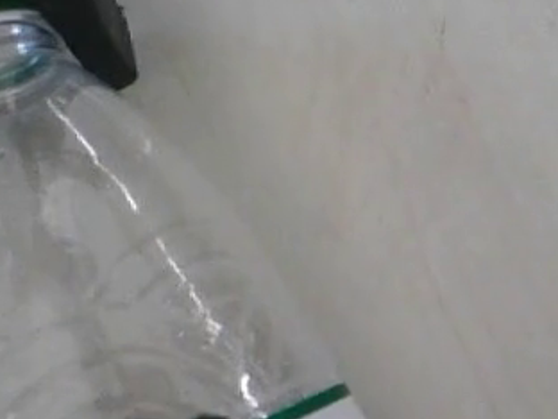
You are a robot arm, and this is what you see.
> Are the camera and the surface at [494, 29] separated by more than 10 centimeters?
yes
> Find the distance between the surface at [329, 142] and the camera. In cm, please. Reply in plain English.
The surface at [329, 142] sits 17.4 centimeters from the camera.
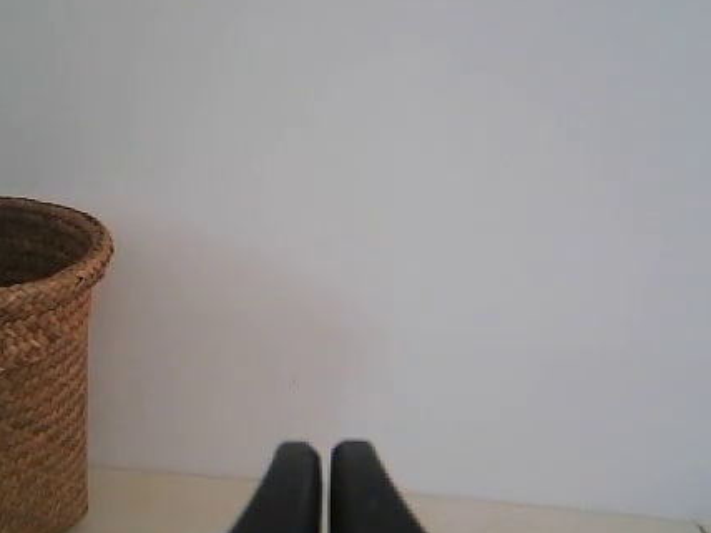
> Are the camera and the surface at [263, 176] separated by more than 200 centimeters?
no
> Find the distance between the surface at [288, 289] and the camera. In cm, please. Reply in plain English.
The surface at [288, 289] sits 68.3 centimeters from the camera.
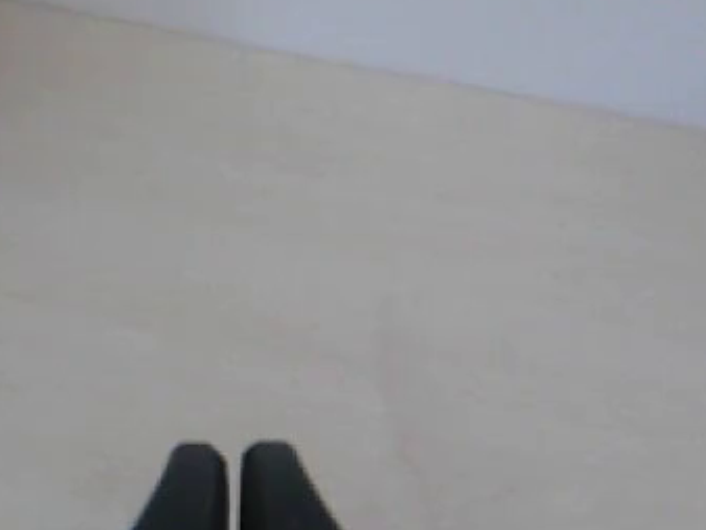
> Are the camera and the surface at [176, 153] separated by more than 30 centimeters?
yes
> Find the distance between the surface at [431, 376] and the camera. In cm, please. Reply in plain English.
The surface at [431, 376] sits 53.2 centimeters from the camera.
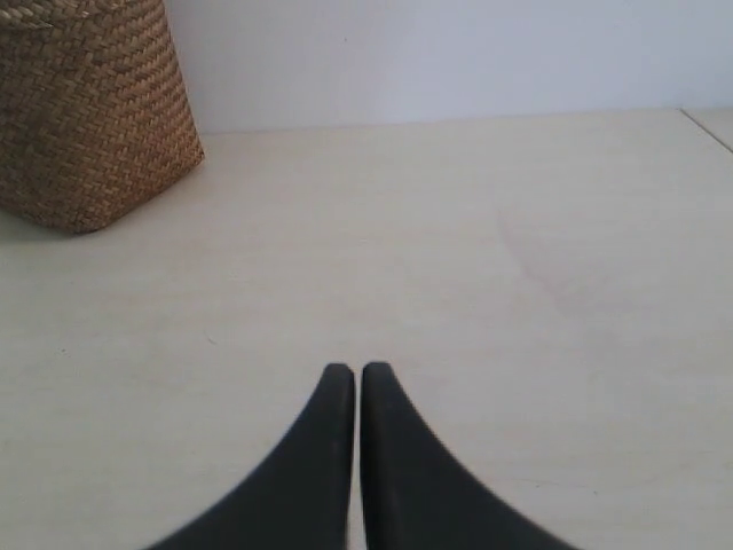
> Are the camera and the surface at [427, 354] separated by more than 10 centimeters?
yes
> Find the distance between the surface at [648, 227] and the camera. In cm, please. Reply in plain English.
The surface at [648, 227] sits 46.8 centimeters from the camera.
